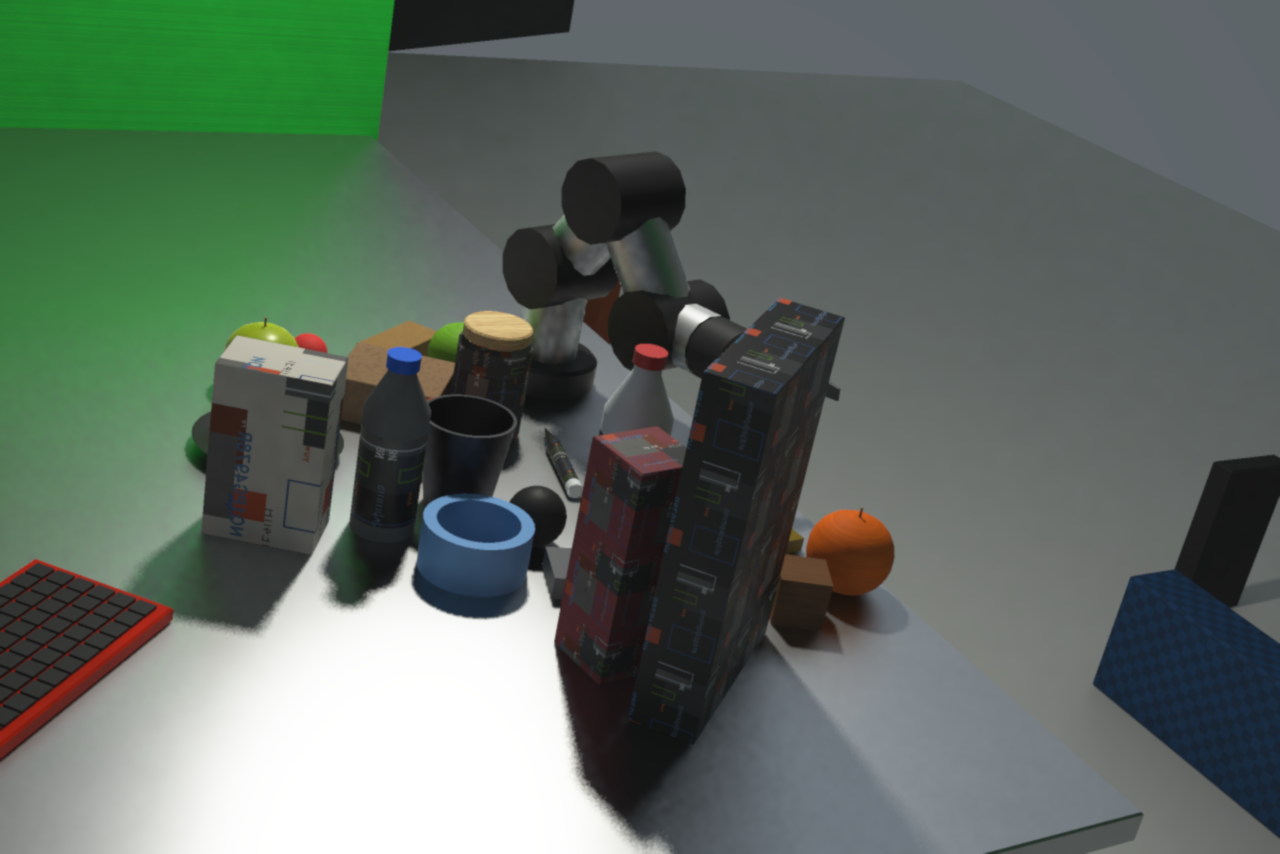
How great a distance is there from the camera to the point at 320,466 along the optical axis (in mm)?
1446

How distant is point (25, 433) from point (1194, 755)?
6.783 feet

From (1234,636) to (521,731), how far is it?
6.150 feet

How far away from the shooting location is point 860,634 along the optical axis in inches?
60.35

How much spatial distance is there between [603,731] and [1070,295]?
4.08 m

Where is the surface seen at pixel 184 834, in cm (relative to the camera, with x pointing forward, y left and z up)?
(113.3, 30.6, -27.4)

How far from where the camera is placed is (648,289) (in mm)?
1760

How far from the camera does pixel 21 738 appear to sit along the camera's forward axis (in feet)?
3.88

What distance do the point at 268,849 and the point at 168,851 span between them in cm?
6.5

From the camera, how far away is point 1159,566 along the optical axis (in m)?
3.56

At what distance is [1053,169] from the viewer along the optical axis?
6.52 meters

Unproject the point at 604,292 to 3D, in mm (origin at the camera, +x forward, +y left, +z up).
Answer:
(1872, 39, 149)

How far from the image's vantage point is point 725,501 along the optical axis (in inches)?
49.06

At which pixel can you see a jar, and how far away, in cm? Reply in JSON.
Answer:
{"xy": [494, 360], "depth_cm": 169.1}

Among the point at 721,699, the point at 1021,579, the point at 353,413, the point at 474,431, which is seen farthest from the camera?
the point at 1021,579

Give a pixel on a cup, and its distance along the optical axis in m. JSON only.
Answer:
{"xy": [465, 454], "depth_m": 1.543}

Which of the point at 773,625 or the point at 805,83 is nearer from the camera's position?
the point at 773,625

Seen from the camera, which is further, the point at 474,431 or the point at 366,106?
the point at 366,106

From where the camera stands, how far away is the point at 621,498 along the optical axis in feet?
4.35
